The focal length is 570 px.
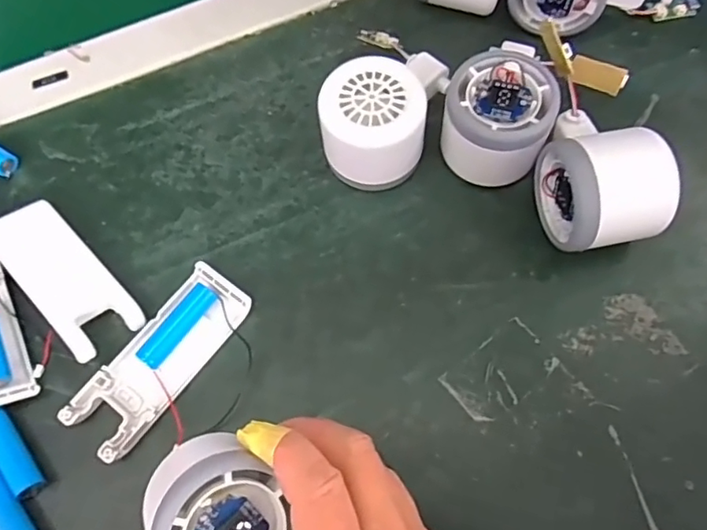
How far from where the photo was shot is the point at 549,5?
0.356 metres

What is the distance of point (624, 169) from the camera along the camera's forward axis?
0.292m

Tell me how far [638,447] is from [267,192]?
245 millimetres

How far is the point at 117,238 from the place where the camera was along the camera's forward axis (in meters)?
0.339

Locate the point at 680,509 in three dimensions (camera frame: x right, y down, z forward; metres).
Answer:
(0.156, 0.117, 0.267)

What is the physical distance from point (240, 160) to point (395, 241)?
109 millimetres

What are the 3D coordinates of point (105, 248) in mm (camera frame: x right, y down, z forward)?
(-145, -9, 336)

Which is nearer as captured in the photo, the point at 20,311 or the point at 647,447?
the point at 647,447

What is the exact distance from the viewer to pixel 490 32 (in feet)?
1.227

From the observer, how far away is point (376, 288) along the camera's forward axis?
319 millimetres

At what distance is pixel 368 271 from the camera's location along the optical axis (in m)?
0.324

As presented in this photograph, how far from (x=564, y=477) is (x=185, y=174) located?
0.272 metres

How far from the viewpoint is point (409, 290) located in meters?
0.318

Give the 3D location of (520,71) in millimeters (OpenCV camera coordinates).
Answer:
(91, -106, 309)

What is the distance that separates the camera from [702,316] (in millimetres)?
302

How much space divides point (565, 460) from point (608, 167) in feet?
0.498

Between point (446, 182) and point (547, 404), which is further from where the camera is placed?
point (446, 182)

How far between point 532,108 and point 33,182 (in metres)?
0.299

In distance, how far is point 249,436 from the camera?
22.2 centimetres

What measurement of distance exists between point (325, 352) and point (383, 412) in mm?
44
